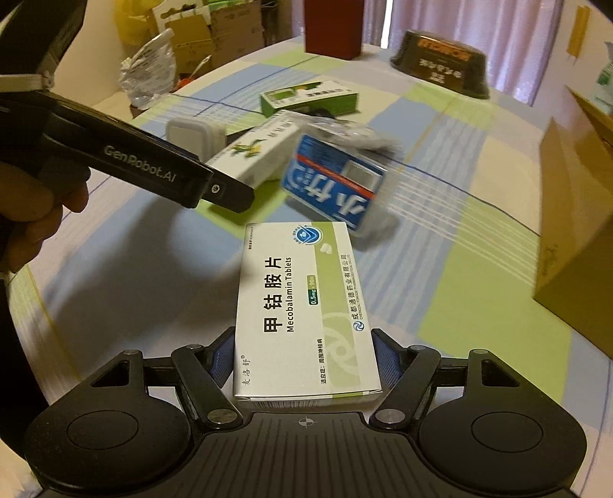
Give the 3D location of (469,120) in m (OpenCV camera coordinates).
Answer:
(0.249, -0.220, 0.342)

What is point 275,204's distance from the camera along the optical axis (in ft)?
0.787

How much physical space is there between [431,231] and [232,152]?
17.6 centimetres

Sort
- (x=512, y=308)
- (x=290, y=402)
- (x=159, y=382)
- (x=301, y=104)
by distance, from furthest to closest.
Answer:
(x=301, y=104) → (x=512, y=308) → (x=290, y=402) → (x=159, y=382)

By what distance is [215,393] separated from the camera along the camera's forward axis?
0.065m

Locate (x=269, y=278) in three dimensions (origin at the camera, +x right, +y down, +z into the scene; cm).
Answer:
(-1.8, 0.6, 14.2)

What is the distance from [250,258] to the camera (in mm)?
149

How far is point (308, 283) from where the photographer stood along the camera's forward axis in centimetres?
14.0

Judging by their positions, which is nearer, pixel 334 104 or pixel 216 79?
pixel 334 104

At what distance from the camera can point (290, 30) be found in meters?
1.260

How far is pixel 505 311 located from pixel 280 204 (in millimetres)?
205

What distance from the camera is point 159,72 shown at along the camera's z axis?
0.840 m

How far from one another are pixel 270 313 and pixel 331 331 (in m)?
0.029

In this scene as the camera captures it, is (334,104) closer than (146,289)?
No

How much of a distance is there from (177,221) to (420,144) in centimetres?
27.3

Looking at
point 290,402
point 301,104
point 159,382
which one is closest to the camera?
point 159,382

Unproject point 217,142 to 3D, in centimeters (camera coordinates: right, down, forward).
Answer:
(-7.6, -10.5, 22.1)

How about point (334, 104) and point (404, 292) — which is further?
point (334, 104)

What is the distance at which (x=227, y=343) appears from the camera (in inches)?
4.49

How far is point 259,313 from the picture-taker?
130 mm

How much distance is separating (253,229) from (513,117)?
527mm

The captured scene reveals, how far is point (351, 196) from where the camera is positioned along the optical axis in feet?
0.634

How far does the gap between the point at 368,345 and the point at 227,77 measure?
1.630 ft
